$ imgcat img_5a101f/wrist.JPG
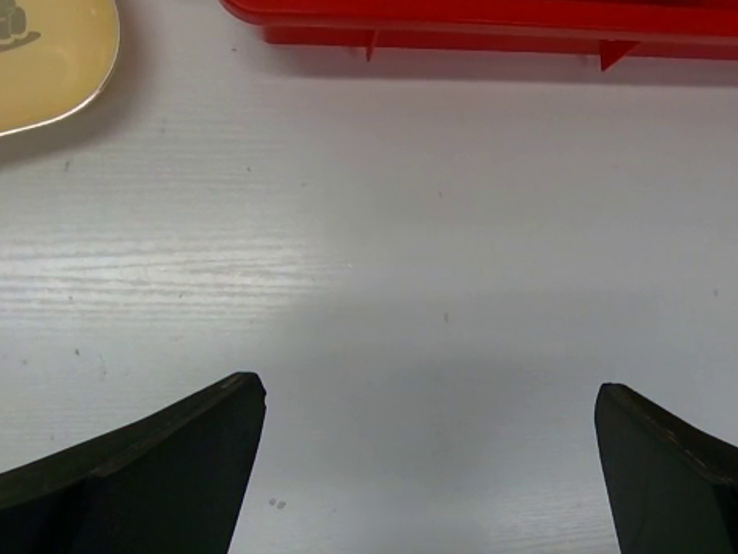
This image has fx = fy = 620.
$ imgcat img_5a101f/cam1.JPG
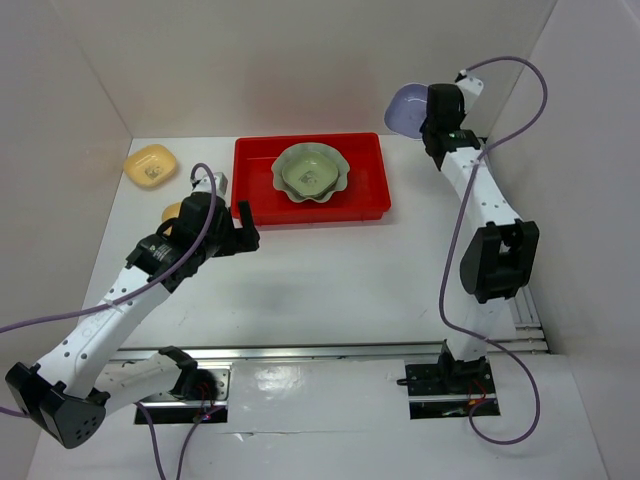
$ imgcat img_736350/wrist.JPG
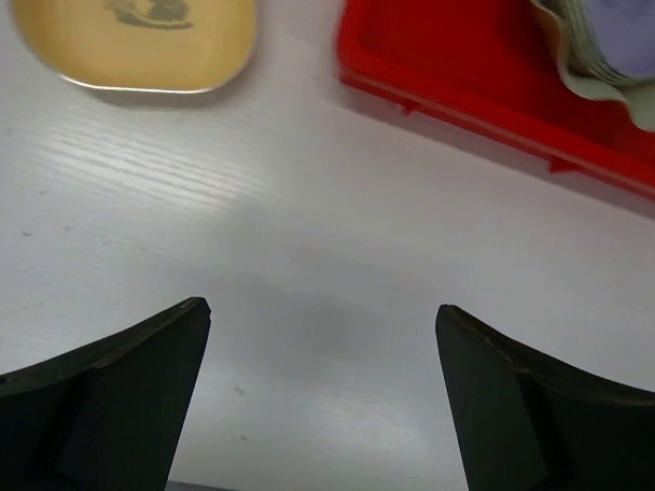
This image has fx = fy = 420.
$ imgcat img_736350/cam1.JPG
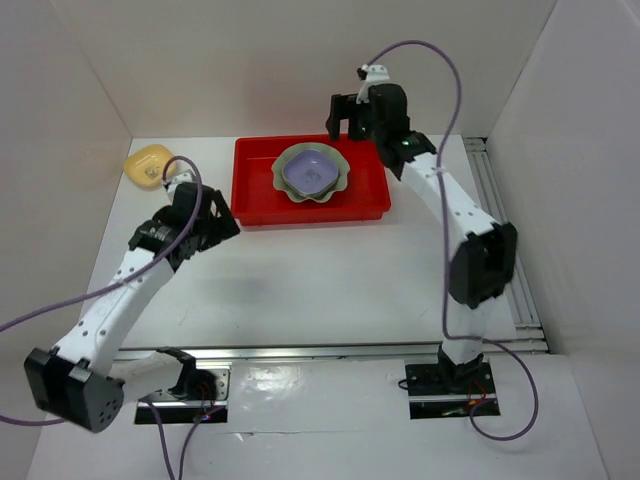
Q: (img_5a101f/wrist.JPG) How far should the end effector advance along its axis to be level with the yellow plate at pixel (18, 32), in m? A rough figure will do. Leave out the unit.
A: 0.22
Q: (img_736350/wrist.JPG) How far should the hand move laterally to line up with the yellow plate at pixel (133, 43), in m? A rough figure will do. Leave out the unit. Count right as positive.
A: -0.14
